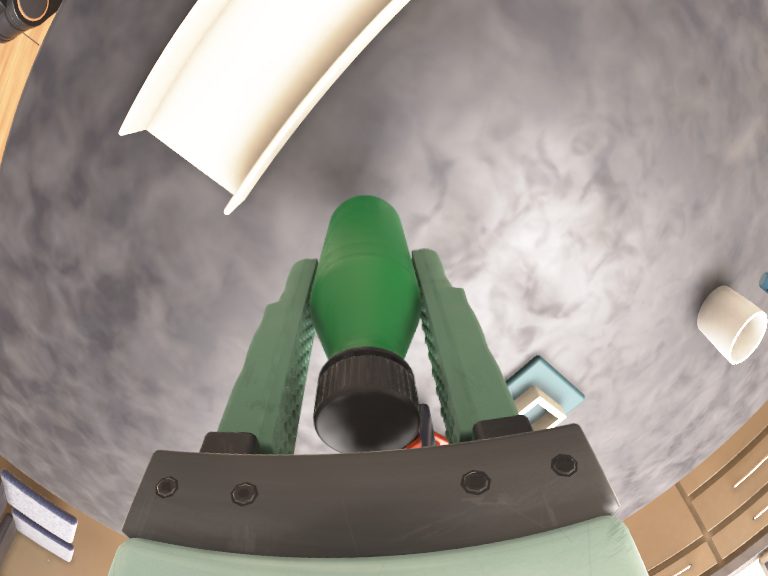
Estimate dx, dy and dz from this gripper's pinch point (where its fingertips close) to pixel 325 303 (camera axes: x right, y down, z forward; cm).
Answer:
(-1.0, 1.2, -4.9)

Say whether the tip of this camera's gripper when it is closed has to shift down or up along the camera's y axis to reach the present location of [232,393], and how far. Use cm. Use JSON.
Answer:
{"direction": "down", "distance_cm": 3.4}

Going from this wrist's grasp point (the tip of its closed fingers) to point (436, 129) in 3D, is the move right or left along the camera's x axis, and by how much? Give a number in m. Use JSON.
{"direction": "right", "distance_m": 0.040}

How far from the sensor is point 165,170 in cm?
21.9

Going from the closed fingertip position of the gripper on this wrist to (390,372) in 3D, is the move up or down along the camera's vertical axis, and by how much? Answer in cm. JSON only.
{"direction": "down", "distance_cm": 2.7}

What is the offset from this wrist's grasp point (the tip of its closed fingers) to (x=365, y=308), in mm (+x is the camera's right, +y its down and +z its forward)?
(3, 13, -57)

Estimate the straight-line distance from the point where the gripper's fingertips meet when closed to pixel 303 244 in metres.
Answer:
0.097

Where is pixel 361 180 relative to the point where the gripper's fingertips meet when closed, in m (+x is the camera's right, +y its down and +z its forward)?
(-0.006, -0.059, 0.064)

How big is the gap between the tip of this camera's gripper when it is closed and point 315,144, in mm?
101

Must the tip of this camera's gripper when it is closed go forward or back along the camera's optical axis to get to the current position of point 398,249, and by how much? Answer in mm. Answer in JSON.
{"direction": "back", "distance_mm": 24}

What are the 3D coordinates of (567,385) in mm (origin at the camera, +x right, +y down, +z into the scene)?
(167, 89, 316)

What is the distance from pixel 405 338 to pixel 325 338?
0.024m

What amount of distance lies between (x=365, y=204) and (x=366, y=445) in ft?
0.398

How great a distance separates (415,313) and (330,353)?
0.106 feet

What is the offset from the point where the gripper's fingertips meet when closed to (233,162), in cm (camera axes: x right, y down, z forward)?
(-8.6, -7.1, 5.1)

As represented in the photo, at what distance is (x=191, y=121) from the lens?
204 mm

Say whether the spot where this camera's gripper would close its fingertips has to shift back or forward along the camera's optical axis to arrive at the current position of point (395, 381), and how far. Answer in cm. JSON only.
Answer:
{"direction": "back", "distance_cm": 8.2}

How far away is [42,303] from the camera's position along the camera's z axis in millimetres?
260

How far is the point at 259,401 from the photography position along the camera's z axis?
8.6cm

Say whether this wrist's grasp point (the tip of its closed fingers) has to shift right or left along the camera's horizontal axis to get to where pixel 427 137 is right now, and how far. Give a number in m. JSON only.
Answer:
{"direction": "right", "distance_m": 0.034}
